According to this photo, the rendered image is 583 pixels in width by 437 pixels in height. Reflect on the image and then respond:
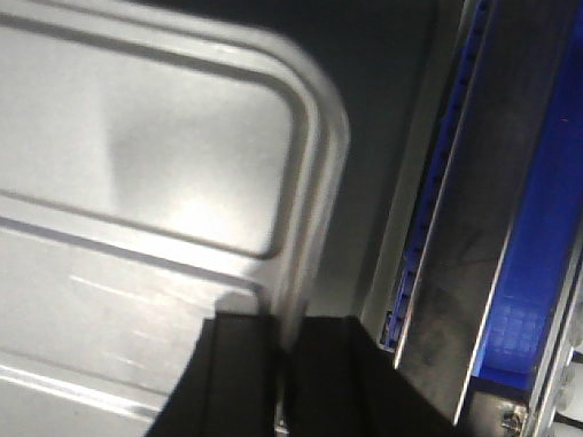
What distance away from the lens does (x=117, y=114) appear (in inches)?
4.63

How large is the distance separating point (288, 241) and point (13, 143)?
6.3cm

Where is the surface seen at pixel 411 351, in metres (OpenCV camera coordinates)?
(0.055, 0.061, 0.264)

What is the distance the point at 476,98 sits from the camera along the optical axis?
0.27 m

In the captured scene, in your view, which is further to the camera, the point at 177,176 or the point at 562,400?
the point at 562,400

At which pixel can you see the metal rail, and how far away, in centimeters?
(504, 177), 26.5 centimeters

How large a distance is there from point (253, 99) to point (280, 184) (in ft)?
0.06

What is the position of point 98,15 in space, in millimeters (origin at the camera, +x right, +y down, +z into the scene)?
(-38, -40, 111)

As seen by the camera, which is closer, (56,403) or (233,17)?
(56,403)

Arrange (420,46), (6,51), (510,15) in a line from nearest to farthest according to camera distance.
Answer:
(6,51)
(510,15)
(420,46)

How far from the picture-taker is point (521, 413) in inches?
11.15

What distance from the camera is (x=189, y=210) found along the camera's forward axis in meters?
0.12

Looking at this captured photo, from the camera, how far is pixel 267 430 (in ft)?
0.26

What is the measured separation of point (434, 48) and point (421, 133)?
4.6cm

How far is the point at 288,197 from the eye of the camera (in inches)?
4.60

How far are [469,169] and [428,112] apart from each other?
0.04 metres

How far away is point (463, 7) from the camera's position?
30.2cm

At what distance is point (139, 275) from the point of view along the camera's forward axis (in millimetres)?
127
